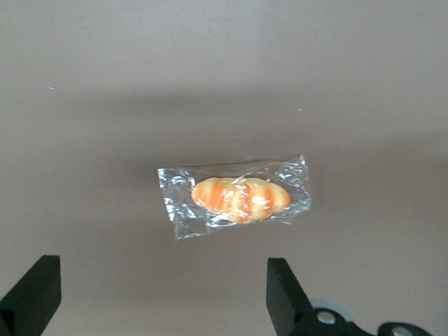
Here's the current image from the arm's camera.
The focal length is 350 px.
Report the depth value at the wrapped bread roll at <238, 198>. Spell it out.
Eighteen inches
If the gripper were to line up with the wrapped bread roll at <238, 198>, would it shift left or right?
Right
